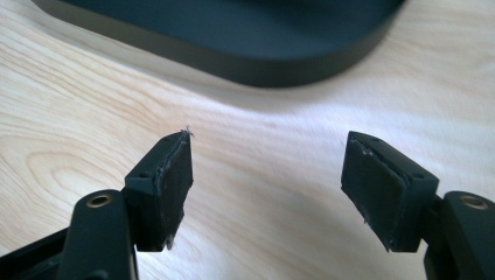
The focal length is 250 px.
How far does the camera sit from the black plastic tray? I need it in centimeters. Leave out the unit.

15.7

